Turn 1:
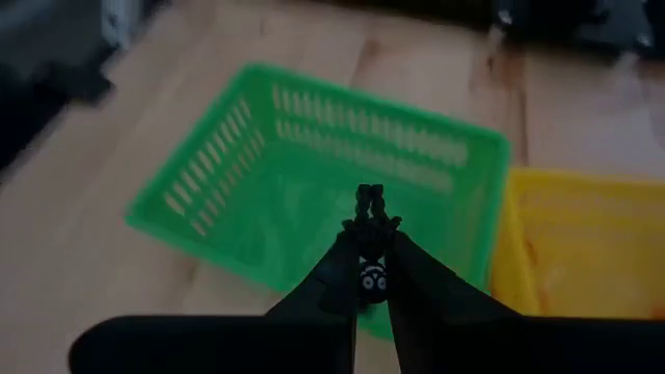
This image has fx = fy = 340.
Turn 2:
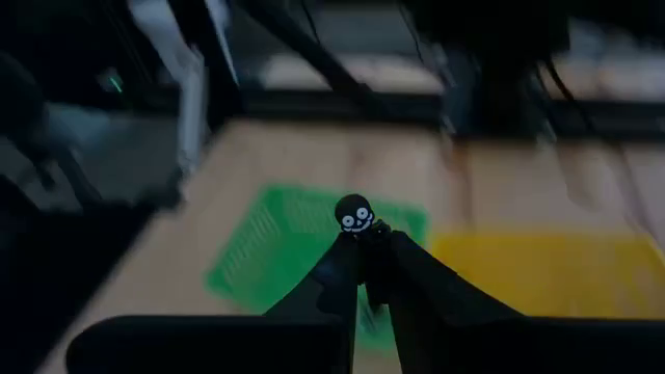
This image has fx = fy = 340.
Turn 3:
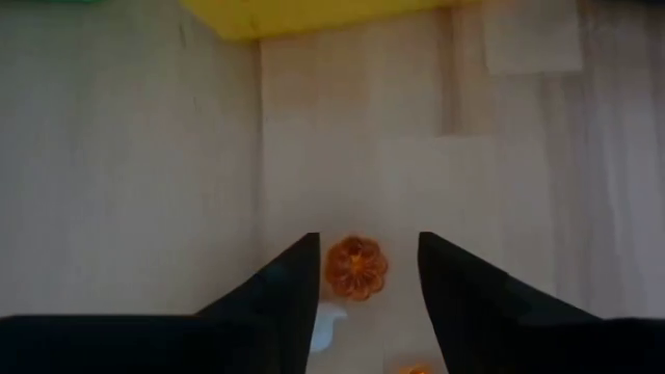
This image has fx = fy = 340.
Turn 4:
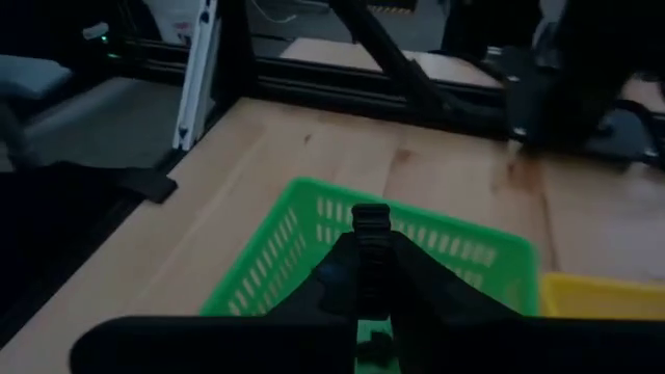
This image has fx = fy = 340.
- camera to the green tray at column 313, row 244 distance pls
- approx. 248 millimeters
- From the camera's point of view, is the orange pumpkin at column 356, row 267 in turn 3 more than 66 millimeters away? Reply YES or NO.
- YES
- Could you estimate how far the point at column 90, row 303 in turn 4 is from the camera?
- approx. 221 millimeters
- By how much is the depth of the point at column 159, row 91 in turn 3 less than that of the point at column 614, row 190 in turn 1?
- 32 millimeters
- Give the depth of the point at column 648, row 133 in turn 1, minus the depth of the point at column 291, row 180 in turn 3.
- 118 millimeters
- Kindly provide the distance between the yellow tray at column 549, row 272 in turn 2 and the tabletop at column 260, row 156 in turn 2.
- approx. 328 millimeters
